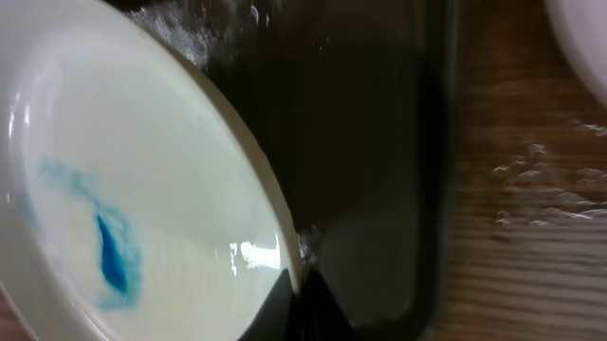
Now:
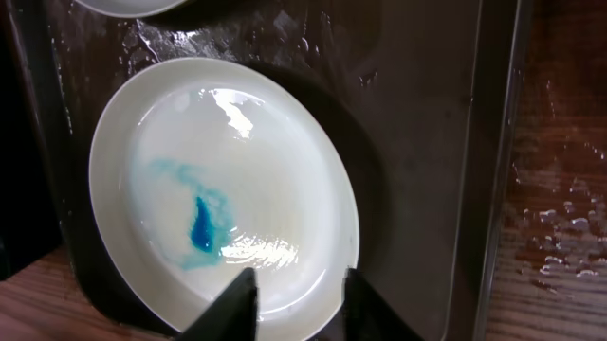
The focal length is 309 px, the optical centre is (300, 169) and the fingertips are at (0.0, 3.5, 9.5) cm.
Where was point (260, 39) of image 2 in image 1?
[209, 11]
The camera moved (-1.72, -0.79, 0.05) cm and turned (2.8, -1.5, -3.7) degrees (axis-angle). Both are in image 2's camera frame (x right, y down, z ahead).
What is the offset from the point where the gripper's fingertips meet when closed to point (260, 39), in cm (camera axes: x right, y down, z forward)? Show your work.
In image 1: (209, 11)
Lens distortion: small
Without the rotation = (209, 11) rotated by (-2.8, 1.5, 3.7) degrees = (229, 26)
Parallax in x = 229 - 260 = -31 px
Pixels from centre = 229 - 300 = -71 px
Depth = (focal length * move right - pixels from centre * move ahead) / parallax = (309 * (-1.72) - (-71) * 0.05) / (-31) = (-531.48 - (-3.55)) / (-31) = -527.93 / (-31) = 17.0 cm
Right of the camera = (x - centre x) * depth / focal length = (260 - 300) * 17.0 / 309 = -2.2 cm
Down from the camera = (y - centre y) * depth / focal length = (39 - 169) * 17.0 / 309 = -7.2 cm
Offset = (right, down, depth) - fingertips = (-2.2, -7.2, 17.0) - (0.0, 3.5, 9.5) = (-2.2, -10.7, 7.5) cm
Is that point where the fingertips would close? no
